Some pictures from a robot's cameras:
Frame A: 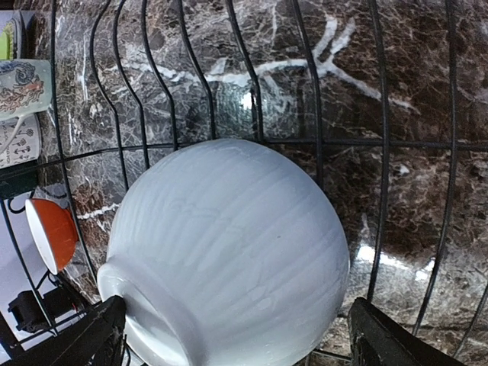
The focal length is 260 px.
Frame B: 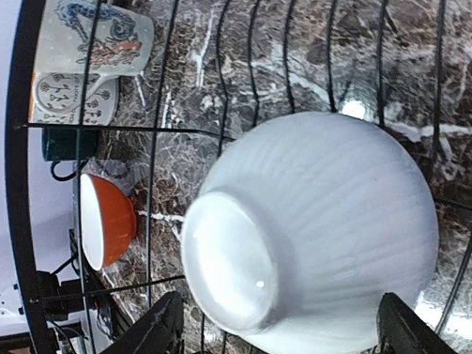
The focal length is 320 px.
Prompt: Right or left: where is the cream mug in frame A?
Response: left

